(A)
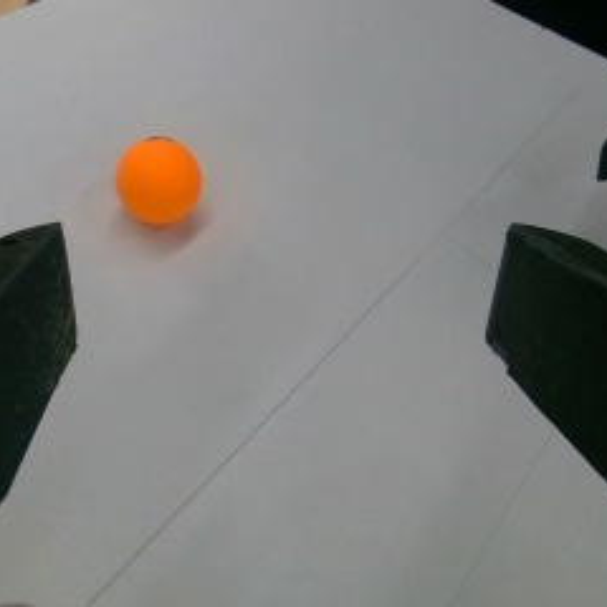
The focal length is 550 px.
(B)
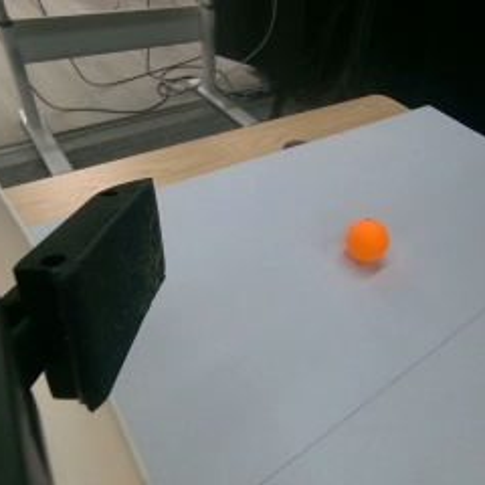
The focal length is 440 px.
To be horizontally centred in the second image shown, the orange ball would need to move left.
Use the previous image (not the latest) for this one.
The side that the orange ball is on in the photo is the left.
